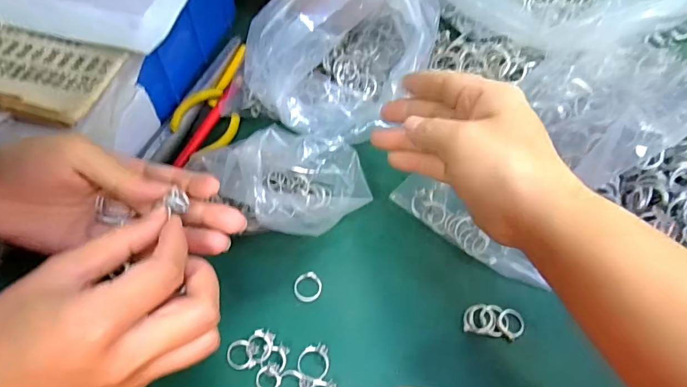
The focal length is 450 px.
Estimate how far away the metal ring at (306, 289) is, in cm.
34.8
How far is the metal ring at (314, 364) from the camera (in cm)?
32.3
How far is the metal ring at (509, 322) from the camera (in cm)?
33.8
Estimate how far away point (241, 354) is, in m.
0.32
